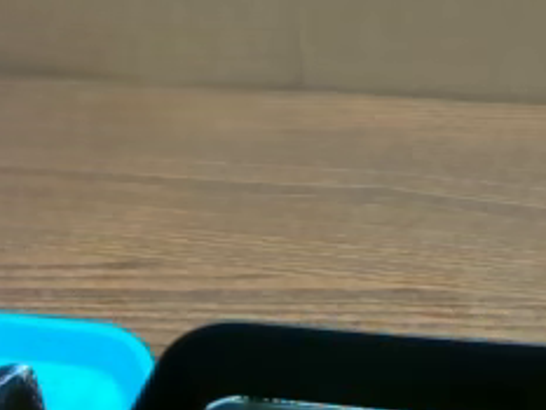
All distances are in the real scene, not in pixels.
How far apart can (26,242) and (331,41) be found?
28.1 centimetres

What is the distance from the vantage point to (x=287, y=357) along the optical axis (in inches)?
13.09

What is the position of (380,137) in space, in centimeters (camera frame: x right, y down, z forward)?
(8.1, -5.1, 56.2)

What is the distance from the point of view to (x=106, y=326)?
0.382 m

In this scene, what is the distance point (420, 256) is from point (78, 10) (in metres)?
0.394

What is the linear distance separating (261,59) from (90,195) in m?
0.199

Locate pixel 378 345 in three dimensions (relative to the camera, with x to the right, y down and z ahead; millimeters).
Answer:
(44, 58, 317)

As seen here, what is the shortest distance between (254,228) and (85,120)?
0.214 meters

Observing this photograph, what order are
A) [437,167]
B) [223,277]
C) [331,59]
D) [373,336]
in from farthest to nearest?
1. [331,59]
2. [437,167]
3. [223,277]
4. [373,336]

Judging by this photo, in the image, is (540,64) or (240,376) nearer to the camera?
(240,376)

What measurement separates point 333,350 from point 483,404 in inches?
2.66

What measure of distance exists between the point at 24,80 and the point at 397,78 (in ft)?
1.071

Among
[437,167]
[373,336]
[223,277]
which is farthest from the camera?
[437,167]

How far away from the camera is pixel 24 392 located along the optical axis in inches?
3.94

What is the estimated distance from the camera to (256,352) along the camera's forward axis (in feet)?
1.097

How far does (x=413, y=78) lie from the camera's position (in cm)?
61.6

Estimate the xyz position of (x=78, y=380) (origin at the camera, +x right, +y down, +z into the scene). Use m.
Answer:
(-0.086, 0.079, 0.375)

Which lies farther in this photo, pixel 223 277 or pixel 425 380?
pixel 223 277

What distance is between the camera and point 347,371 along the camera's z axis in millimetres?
329

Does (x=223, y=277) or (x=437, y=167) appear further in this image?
(x=437, y=167)

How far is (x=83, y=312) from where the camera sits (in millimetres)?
420

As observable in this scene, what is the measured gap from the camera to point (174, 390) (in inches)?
12.73

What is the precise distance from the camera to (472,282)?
41.0 cm
